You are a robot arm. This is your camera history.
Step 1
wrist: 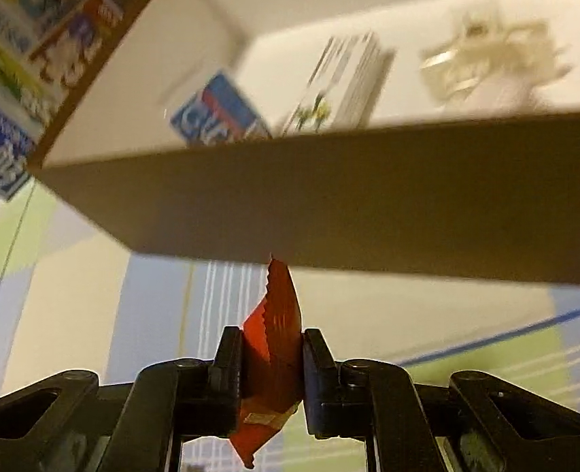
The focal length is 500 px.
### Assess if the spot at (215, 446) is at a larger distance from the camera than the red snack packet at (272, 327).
yes

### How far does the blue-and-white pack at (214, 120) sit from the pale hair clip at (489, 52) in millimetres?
about 179 millimetres

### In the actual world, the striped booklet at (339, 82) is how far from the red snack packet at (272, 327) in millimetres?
about 248 millimetres

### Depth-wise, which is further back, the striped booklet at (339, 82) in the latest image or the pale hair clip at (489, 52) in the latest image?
the striped booklet

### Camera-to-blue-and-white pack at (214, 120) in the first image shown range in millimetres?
about 328 millimetres

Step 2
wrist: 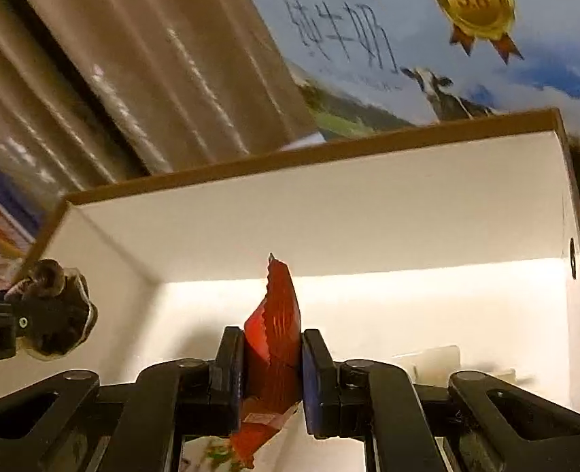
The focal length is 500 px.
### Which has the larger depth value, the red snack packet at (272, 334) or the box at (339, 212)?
the box

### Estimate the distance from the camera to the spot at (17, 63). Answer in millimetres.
about 1186 millimetres

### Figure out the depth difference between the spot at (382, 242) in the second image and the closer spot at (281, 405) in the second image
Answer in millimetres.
about 194 millimetres

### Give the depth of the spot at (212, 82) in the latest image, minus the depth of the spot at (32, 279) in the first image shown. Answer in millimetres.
892 millimetres

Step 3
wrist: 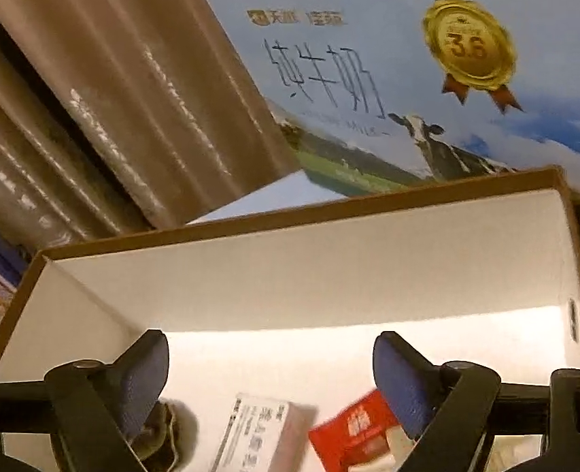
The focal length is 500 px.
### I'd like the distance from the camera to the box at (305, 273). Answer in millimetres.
about 293 millimetres

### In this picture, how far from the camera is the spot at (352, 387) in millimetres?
about 309 millimetres

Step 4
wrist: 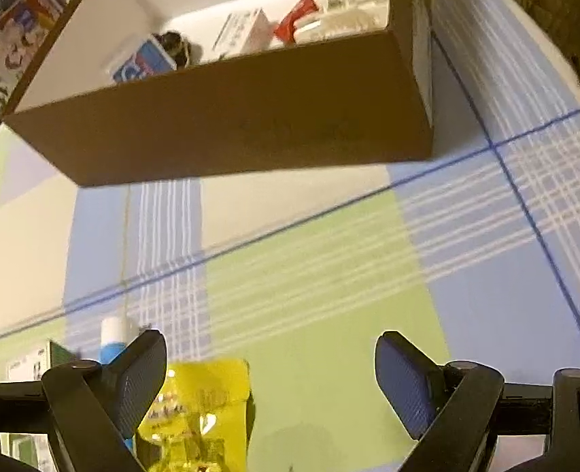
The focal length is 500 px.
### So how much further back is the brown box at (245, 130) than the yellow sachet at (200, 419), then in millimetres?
about 48 millimetres

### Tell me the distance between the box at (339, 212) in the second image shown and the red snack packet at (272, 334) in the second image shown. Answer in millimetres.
about 185 millimetres

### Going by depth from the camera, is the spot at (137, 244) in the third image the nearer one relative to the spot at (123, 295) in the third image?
yes

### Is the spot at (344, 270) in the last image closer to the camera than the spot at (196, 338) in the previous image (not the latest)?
yes

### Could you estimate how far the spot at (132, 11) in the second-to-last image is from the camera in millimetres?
about 1138 millimetres

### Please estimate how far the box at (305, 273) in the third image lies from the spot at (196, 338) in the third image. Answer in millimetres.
about 138 millimetres

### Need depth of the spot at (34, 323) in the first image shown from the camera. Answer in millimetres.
about 426 millimetres

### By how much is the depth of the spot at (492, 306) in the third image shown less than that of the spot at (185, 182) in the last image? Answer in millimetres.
137 millimetres

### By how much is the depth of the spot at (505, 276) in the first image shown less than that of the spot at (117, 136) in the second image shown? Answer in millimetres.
1259 millimetres

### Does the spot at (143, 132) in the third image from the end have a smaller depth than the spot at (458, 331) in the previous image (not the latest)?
no

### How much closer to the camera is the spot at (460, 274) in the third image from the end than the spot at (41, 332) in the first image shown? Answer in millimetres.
99 millimetres

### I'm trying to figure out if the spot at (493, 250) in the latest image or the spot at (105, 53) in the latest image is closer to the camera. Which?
the spot at (493, 250) in the latest image

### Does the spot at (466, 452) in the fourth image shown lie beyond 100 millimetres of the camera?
no

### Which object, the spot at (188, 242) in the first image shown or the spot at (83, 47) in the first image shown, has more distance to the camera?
the spot at (83, 47) in the first image shown

